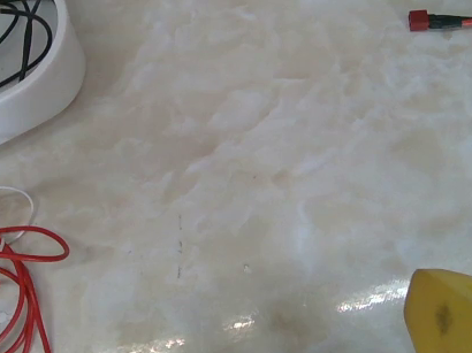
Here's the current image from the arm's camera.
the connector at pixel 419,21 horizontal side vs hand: right
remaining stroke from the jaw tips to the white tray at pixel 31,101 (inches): 7.5
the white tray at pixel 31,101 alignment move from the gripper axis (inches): left 3.6, down 1.5
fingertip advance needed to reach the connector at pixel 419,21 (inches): 8.8
